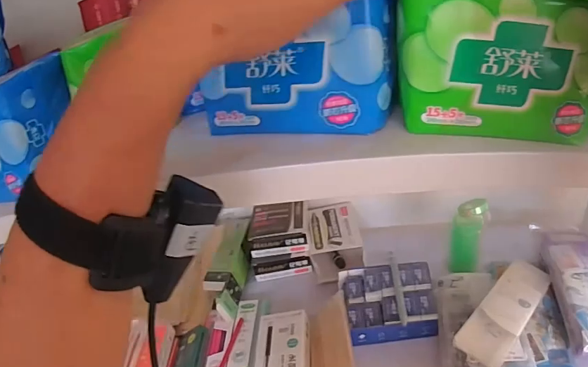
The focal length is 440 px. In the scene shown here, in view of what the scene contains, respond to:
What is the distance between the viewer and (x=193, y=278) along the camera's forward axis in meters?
0.712

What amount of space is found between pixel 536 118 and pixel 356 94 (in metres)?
0.120

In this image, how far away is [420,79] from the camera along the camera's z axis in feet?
0.872

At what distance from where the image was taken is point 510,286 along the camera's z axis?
0.535m

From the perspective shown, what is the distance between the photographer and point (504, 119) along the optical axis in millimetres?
258

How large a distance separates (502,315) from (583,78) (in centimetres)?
37.6

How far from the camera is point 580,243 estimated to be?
0.585 m

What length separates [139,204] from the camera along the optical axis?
0.648 ft

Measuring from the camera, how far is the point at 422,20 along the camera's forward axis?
24.7cm

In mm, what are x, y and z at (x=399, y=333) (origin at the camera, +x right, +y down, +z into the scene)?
(145, 207, 563)

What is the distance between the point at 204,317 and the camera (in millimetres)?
670

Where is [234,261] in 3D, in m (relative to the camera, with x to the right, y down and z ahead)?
(-0.102, 0.128, 0.719)

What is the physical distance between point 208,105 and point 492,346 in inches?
16.22

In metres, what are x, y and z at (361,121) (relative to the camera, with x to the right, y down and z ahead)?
(0.045, -0.043, 0.294)

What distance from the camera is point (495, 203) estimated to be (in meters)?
0.775
